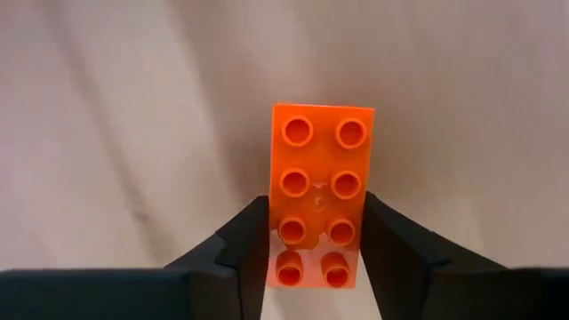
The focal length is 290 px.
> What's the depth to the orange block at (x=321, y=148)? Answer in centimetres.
Around 9.4 centimetres.
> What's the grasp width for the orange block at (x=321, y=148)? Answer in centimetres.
Around 3.2 centimetres.
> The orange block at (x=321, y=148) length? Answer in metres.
Around 0.063 metres.
